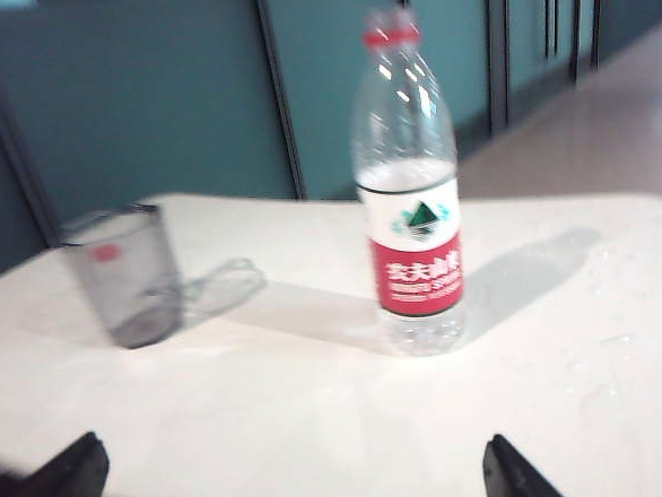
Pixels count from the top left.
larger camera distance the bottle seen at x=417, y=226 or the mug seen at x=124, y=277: the mug
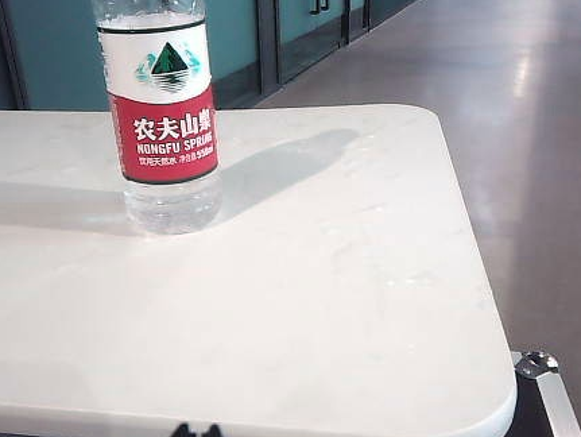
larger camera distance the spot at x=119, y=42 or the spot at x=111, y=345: the spot at x=119, y=42
